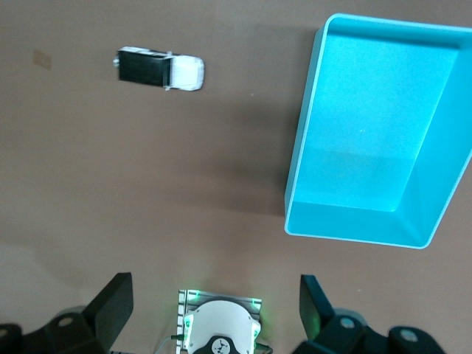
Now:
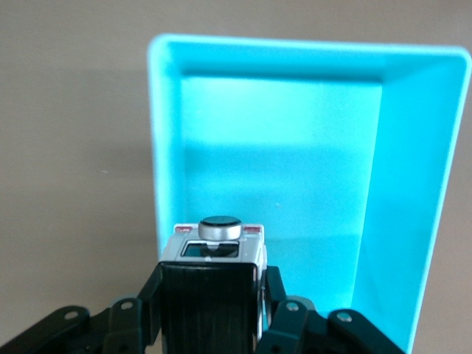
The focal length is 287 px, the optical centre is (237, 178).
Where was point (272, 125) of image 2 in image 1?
[371, 74]
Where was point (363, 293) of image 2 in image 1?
[409, 199]
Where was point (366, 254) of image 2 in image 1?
[416, 172]
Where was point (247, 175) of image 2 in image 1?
[346, 107]
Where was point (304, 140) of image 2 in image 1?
[391, 86]
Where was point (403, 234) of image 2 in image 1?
[449, 156]
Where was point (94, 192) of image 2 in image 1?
[244, 107]
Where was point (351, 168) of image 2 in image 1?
[420, 110]
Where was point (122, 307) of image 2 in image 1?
on the gripper
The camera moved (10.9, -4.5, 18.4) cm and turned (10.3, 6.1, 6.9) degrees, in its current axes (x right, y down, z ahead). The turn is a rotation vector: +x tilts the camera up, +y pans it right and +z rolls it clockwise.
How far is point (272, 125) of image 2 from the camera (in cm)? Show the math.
Match in image 1: (371, 74)
Lens distortion: small
Corrected for the turn = (371, 74) rotated by (-10.3, -6.1, -6.9) degrees = (321, 120)
Disparity in x = 321 - 272 = 49 px
Pixels from centre = 321 - 237 = 84 px
Depth = (focal length * move right - pixels from centre * move ahead) / disparity = (287 * 10.9 - 84 * 18.4) / 49 = (3128.3 - 1545.6) / 49 = 1582.7 / 49 = 32.3 cm
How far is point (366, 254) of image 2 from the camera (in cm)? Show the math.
Match in image 1: (416, 172)
Lens distortion: small
Corrected for the turn = (416, 172) rotated by (-10.3, -6.1, -6.9) degrees = (378, 204)
Disparity in y = 204 - 254 = -50 px
Pixels from centre = 204 - 178 = 26 px
Depth = (focal length * move down - pixels from centre * move ahead) / disparity = (287 * (-4.5) - 26 * 18.4) / (-50) = (-1291.5 - 478.4) / (-50) = -1769.9 / (-50) = 35.4 cm
